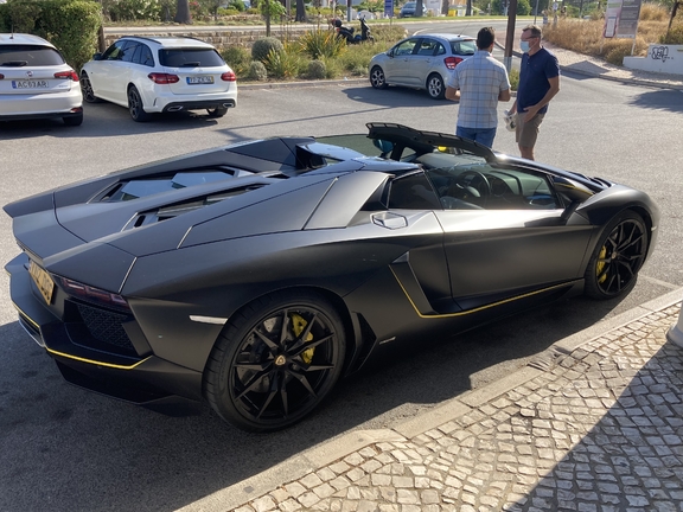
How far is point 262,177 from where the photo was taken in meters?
3.96

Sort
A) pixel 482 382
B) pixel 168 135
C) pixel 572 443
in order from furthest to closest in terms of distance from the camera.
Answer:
pixel 168 135 > pixel 482 382 > pixel 572 443

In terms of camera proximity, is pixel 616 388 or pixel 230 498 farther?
pixel 616 388

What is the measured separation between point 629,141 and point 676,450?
986 cm

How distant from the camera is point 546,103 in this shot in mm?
7932

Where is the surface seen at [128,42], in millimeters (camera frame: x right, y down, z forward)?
(-4019, -4040, 12883)

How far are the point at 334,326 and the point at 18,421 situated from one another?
1691 mm

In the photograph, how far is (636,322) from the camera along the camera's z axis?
15.1ft

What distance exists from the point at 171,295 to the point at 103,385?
1.90 ft

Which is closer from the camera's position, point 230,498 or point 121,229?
point 230,498

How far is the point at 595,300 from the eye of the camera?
16.7ft

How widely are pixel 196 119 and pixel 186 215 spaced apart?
1034cm

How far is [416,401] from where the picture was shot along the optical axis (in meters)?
3.80

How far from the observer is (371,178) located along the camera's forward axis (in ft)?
12.2

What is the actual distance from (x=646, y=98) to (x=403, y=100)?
6538 mm

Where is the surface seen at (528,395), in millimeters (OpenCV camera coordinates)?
(1003, 748, 3696)

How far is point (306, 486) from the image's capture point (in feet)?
9.34

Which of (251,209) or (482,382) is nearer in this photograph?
(251,209)

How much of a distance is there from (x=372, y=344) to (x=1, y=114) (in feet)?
30.3

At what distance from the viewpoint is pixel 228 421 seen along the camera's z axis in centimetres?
321

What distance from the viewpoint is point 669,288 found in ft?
17.9

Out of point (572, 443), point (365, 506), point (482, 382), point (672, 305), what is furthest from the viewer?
point (672, 305)

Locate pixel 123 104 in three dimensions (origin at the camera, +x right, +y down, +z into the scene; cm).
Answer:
(-413, -287, 1295)
